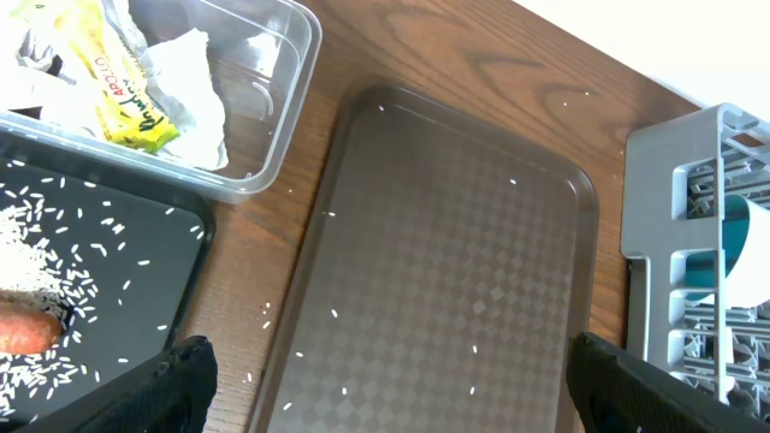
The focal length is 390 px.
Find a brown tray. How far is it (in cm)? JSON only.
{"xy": [437, 308], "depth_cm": 35.4}
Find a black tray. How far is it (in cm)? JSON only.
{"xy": [124, 336], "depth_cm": 26.7}
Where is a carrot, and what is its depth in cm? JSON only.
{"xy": [30, 330], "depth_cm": 23.2}
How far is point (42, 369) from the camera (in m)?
0.248
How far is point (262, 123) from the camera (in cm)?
32.2
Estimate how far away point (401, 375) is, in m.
0.332
